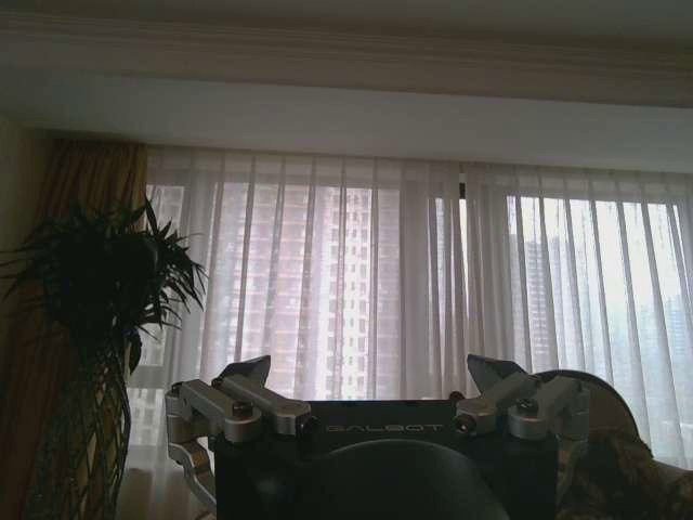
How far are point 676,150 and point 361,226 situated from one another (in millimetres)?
1740

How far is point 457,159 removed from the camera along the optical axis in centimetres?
250.9

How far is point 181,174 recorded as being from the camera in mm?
2575

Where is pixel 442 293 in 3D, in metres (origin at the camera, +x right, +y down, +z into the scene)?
(0.547, 0.171, 2.505)

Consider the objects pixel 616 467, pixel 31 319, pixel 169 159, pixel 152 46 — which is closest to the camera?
pixel 616 467

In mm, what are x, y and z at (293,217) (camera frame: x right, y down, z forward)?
(-327, -278, 2542)

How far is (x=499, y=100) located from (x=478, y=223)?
92.2 centimetres

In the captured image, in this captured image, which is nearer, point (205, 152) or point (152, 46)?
point (152, 46)

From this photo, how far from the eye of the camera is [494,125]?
6.801 feet

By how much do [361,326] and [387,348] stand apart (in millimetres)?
190

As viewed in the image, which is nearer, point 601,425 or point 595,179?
point 601,425

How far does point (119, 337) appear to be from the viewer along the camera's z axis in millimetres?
1678

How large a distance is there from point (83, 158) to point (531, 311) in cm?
271.3

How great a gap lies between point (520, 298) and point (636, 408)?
86.0 cm

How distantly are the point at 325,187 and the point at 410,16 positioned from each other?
110.6cm

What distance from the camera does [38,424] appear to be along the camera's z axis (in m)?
2.059

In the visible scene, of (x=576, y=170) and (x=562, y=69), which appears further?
(x=576, y=170)

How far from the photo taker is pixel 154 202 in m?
2.500

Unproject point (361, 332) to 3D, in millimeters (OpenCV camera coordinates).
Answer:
(68, 385, 2416)

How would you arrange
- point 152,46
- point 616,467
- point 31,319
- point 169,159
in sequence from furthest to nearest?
point 169,159 → point 31,319 → point 152,46 → point 616,467

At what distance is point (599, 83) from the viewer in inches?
72.46

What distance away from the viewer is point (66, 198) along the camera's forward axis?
2.285m

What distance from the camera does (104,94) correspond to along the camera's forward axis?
1902 mm
